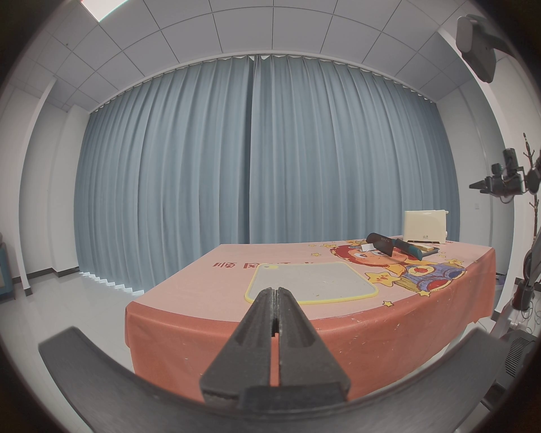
Q1. Camera-to-point (183, 117) range?
A1. 1.24 metres

Q2. i need the depth for point (375, 168)
A2. 1.23 metres

Q3. Estimate the distance between the camera and point (176, 238).
A3. 1.25 metres

Q4. between point (343, 290) and point (272, 92) which is further from camera
A4. Point (272, 92)

Q5. how far between point (183, 117) and point (283, 156)
A5. 1.17 metres

Q6. Estimate how far from the lens point (283, 156) is.
A6. 1.26 metres

Q7. Point (174, 148): less than 2 metres from camera? (Y/N)
A7. Y

